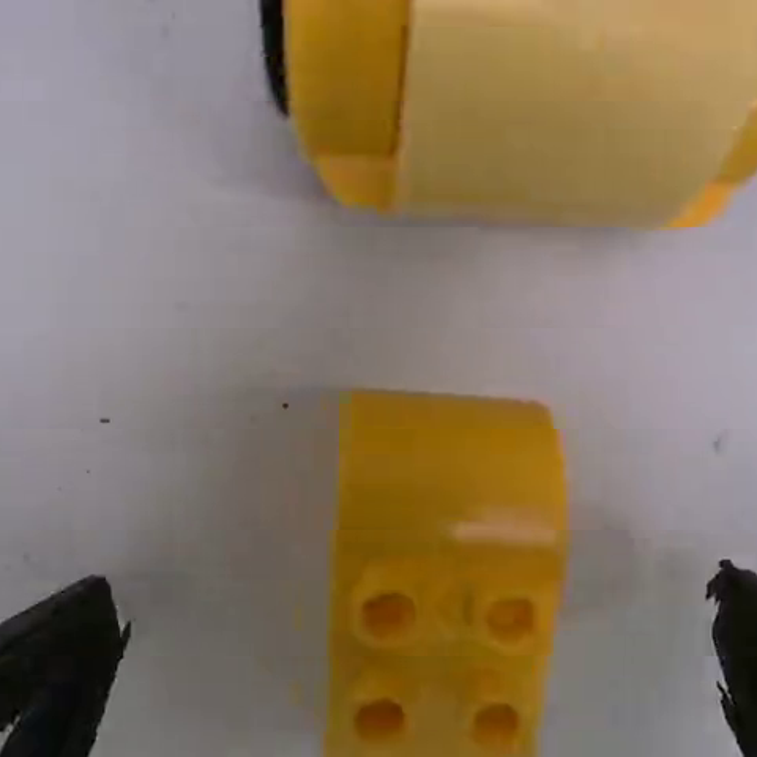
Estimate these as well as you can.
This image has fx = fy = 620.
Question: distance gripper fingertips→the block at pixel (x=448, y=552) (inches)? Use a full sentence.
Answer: The block at pixel (x=448, y=552) lies roughly 0.8 inches from the fingertips.

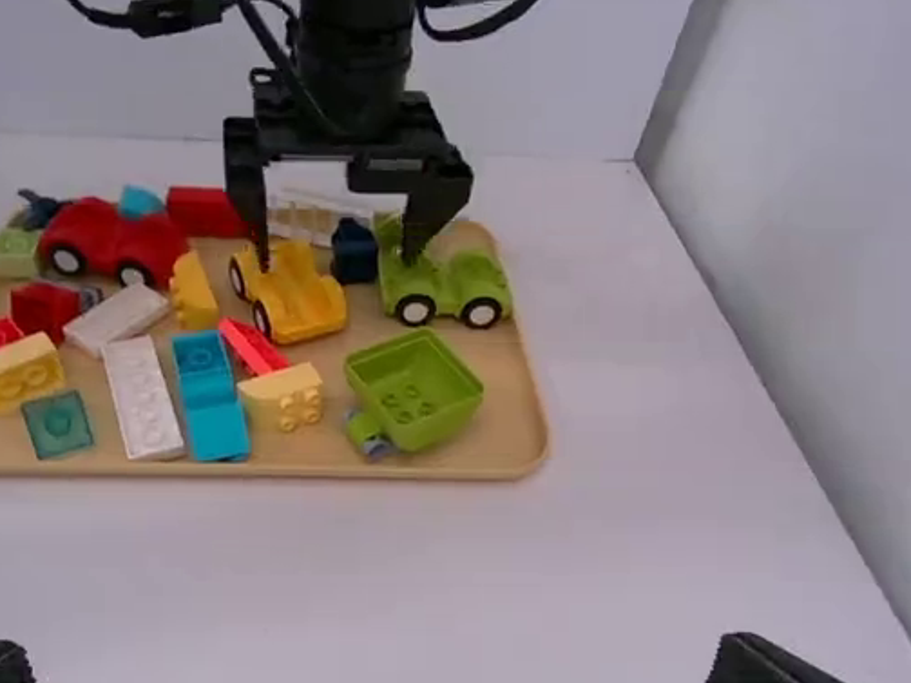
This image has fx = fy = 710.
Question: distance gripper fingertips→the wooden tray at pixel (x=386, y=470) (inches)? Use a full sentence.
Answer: The wooden tray at pixel (x=386, y=470) lies roughly 12.6 inches from the fingertips.

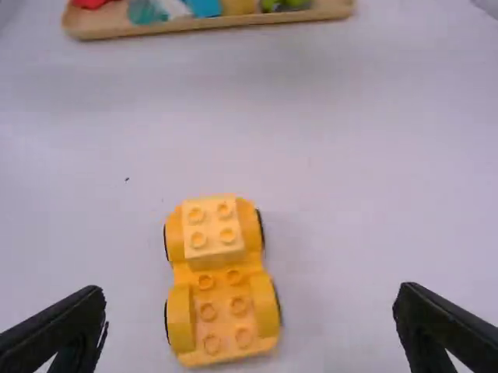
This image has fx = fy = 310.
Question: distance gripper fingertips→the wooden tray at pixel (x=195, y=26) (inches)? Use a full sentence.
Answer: The wooden tray at pixel (x=195, y=26) lies roughly 14.7 inches from the fingertips.

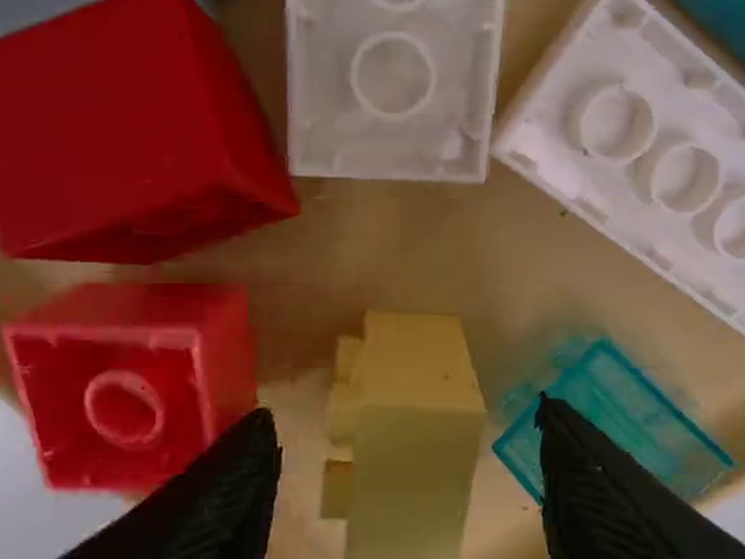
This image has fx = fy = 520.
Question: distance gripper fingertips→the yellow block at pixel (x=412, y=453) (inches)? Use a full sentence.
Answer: The yellow block at pixel (x=412, y=453) lies roughly 0.8 inches from the fingertips.

